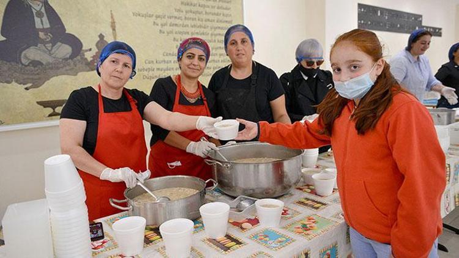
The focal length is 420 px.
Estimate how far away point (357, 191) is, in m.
1.570
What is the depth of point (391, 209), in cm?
151.2
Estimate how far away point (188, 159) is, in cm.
250.4
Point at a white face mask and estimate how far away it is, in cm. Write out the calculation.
Pixel: (355, 86)
Opposite edges: (338, 93), (371, 79)
Size in the image = √((371 − 338)² + (93 − 79)²) = 36 px
Real size ≈ 13.3 cm
Distance = focal length × real size / size in the image = 420 × 13.3 / 36 = 155.2 cm
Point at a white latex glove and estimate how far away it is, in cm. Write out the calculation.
Pixel: (120, 176)
Opposite edges: (101, 173), (136, 178)
Size in the image = √((136 − 101)² + (178 − 173)²) = 35 px
Real size ≈ 15.1 cm
Distance = focal length × real size / size in the image = 420 × 15.1 / 35 = 181.2 cm
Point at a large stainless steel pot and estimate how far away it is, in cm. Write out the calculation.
Pixel: (169, 206)
Opposite edges: (112, 206), (215, 186)
Size in the image = √((215 − 112)² + (206 − 186)²) = 105 px
Real size ≈ 40.7 cm
Distance = focal length × real size / size in the image = 420 × 40.7 / 105 = 162.8 cm
